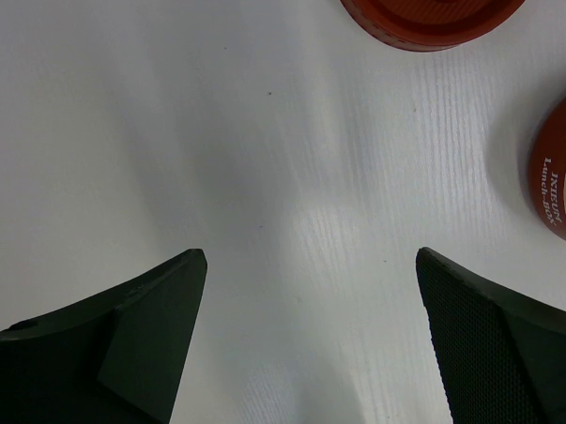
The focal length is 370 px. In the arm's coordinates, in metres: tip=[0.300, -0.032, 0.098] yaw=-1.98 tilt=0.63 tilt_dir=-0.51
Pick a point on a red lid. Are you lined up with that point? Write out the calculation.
Red lid: pixel (407, 17)
Spot straight below the gripper: (299, 209)
Offset right in the image ≈ 0.058 m
Offset up in the image ≈ 0.106 m
Image right, in the arm's axes = (cos(yaw), sin(yaw)) = (cos(-1.98), sin(-1.98)) = (-0.398, -0.917)
Image up, in the arm's axes = (-sin(yaw), cos(yaw)) = (0.917, -0.398)
Move = offset right * image right + offset up * image up = 0.058 * (-0.398, -0.917) + 0.106 * (0.917, -0.398) = (0.074, -0.095) m
Goal = tip + move = (0.300, -0.032) + (0.074, -0.095) = (0.374, -0.127) m
Length of the move = sqrt(0.074^2 + (-0.095)^2) = 0.120 m
Lined up (within 0.02 m)? 0.120 >= 0.02, so no
